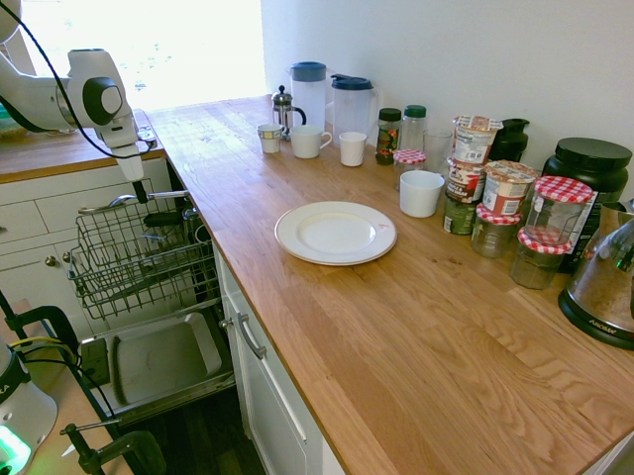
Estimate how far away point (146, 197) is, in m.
0.963
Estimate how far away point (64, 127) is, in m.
0.737
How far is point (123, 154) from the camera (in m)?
0.808
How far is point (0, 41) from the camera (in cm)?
54.1
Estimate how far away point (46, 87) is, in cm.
69.4
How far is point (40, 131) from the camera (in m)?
0.747
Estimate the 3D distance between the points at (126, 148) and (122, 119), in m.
0.069
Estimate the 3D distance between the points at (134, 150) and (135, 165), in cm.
3.2
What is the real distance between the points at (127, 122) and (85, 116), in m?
0.119
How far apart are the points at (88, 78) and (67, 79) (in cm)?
3.5
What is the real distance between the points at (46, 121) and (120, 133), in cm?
12.8
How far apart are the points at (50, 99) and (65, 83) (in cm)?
4.0
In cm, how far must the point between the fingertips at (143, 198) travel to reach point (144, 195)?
1.8
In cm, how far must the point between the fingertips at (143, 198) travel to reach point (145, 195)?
1.8
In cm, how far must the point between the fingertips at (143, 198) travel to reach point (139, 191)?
3.1
